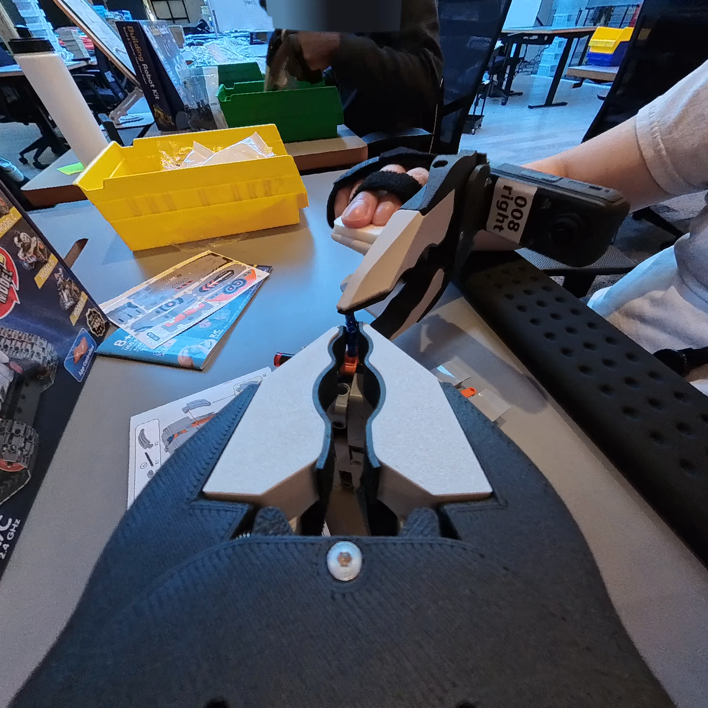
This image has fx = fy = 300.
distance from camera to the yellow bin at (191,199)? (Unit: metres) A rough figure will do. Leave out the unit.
0.43
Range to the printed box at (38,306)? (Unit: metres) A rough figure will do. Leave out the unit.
0.25
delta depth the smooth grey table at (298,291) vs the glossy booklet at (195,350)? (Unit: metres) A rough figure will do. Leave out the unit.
0.07
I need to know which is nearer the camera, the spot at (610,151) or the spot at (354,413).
spot at (354,413)
